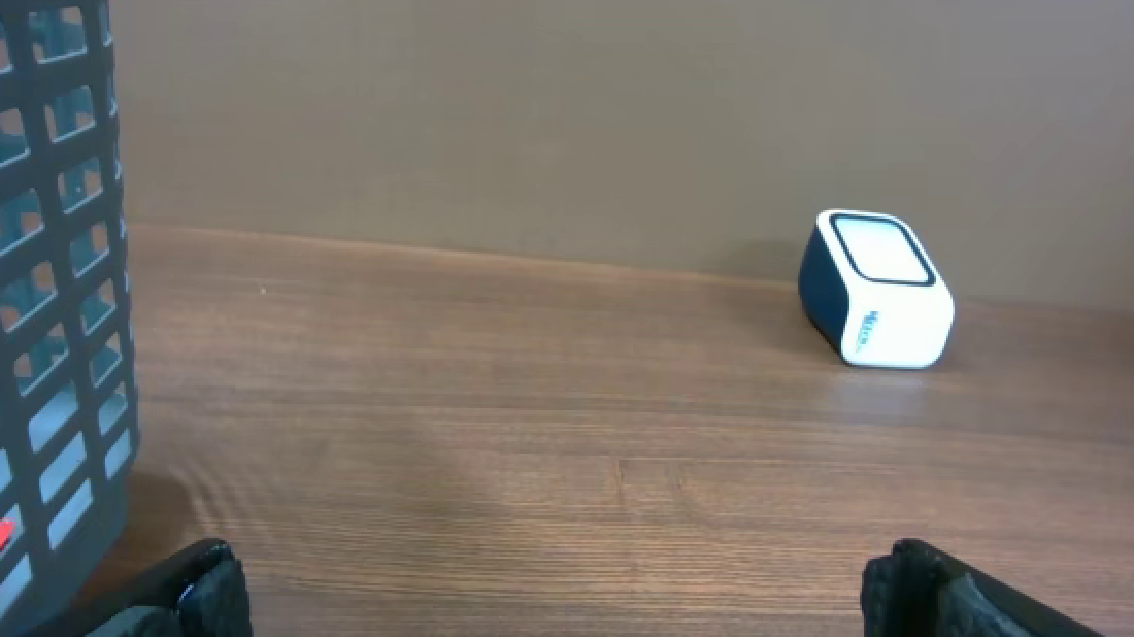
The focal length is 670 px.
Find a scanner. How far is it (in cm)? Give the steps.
Location: (875, 291)
Endpoints: (798, 289), (949, 289)
Size in pixels = 949 - 798 = 151 px
Actual size ≈ 11.6 cm
Distance from the camera = focal length · actual size / size in pixels = 670 · 11.6 / 151 = 51.5 cm
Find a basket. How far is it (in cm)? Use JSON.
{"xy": [9, 275], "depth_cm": 19.1}
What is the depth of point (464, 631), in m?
0.283
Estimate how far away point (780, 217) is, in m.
0.626
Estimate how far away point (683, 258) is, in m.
0.643
